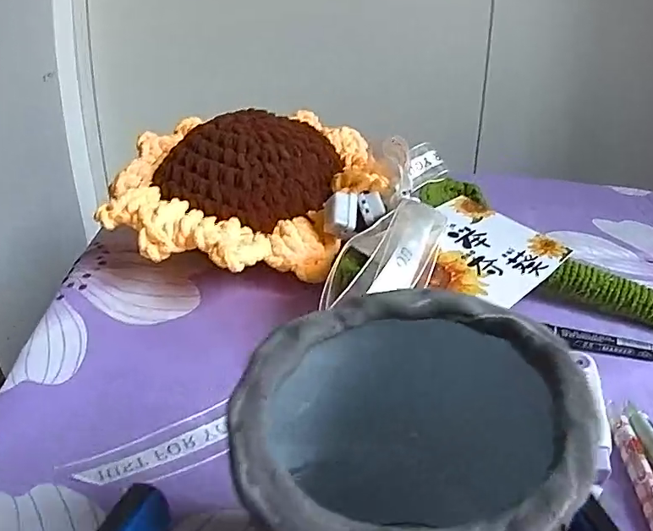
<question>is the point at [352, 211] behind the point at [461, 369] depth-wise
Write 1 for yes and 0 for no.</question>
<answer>1</answer>
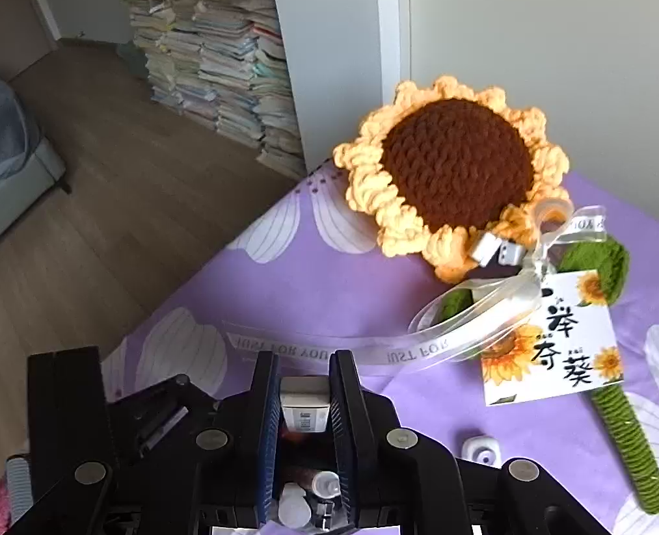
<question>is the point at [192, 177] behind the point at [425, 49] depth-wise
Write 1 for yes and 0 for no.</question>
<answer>1</answer>
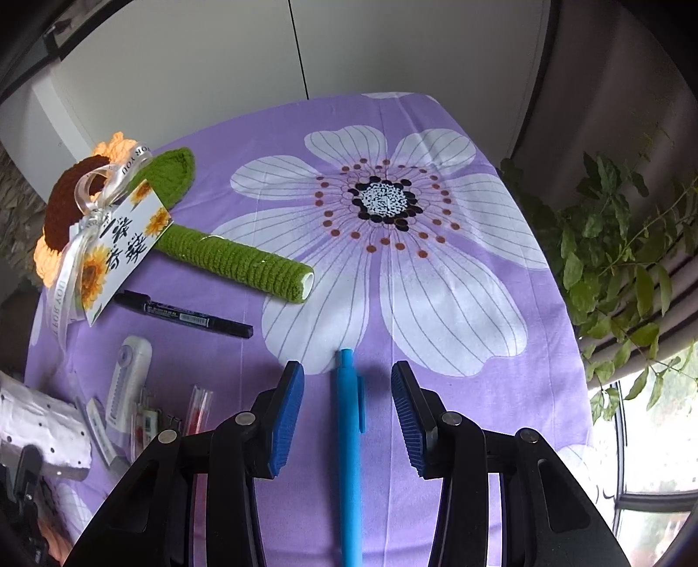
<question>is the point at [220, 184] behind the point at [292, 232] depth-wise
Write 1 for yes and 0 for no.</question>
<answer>1</answer>
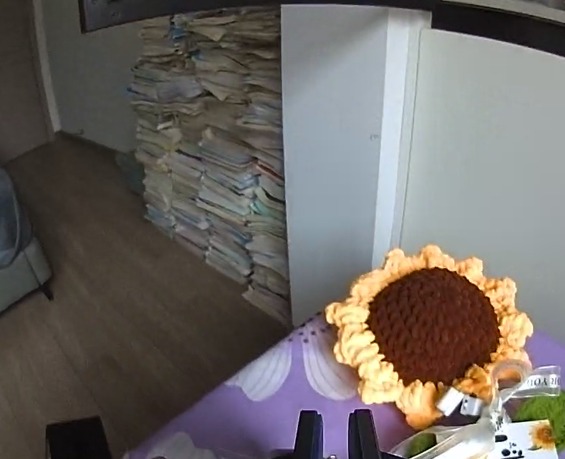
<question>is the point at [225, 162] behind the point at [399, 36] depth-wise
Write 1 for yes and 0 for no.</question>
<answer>1</answer>
